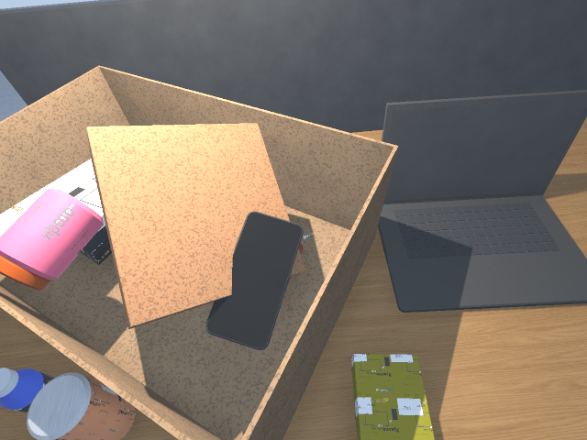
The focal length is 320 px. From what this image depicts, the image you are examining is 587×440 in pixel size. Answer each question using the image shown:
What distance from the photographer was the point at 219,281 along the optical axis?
376 millimetres

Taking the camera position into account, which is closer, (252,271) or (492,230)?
(252,271)

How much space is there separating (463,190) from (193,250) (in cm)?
52.3

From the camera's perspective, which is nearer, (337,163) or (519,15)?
(337,163)

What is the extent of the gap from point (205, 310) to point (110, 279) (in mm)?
196

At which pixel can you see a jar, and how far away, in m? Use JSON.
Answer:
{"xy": [47, 238], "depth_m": 0.373}

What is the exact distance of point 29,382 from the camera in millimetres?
398

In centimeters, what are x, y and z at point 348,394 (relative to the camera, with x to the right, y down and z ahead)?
(7.8, 24.5, 44.9)

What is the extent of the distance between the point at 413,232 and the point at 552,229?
0.823ft

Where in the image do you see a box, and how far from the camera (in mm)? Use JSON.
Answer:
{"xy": [180, 209], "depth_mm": 381}

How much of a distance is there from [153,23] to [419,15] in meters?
0.569

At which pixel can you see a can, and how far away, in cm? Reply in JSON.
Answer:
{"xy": [79, 411], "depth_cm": 34.5}

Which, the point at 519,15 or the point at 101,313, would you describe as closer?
the point at 101,313

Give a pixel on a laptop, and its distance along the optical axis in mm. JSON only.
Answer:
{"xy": [480, 203], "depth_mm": 634}

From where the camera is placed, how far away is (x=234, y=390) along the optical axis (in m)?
0.457

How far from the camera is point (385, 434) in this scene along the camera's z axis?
38.6 cm

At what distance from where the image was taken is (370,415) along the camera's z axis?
0.399 m

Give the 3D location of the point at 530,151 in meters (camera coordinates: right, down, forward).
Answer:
(0.424, -0.122, 0.573)

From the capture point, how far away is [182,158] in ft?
1.319

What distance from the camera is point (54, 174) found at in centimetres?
62.7

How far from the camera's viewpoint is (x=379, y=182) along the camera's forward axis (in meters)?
0.396
